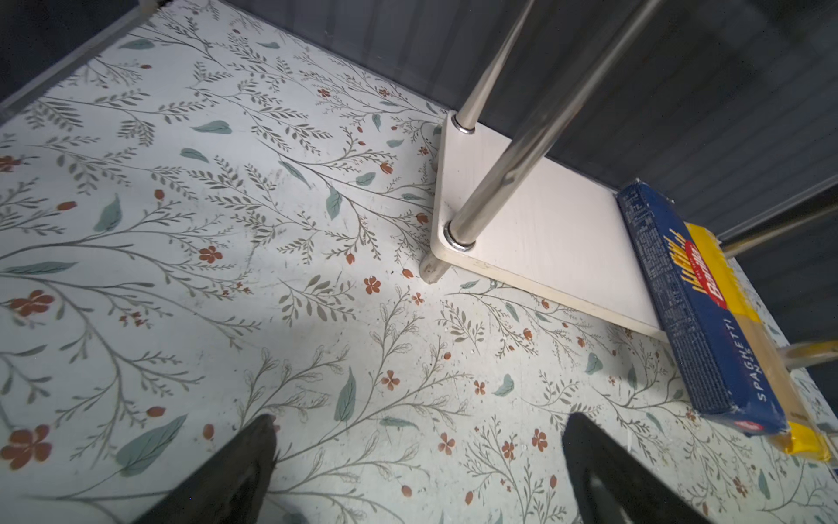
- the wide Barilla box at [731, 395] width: 6.3cm.
